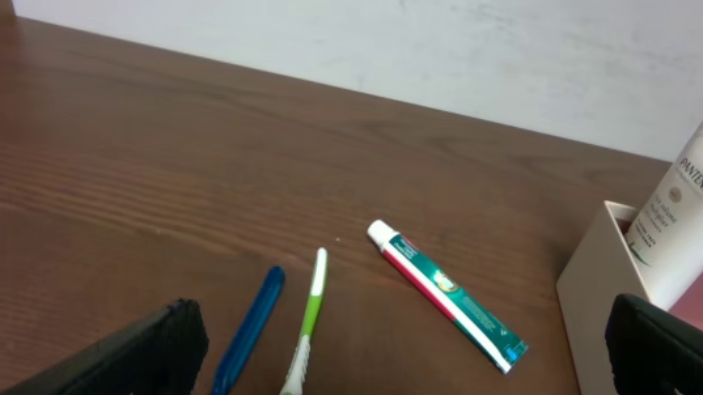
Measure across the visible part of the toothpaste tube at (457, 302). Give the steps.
Real size: about 14.4 cm
Opposite edges: (374, 221), (516, 359)
Size in the image = sqrt((516 - 374)^2 + (359 - 221)^2) = 198 px
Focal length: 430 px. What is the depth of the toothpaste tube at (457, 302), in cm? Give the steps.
Depth = focal length * real size / size in the image = 430 * 14.4 / 198 = 31.3 cm
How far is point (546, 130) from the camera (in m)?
0.62
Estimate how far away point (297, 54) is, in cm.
59.1
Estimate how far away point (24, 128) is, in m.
0.39
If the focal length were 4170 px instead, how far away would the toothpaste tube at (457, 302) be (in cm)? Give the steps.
Depth = focal length * real size / size in the image = 4170 * 14.4 / 198 = 303.3 cm
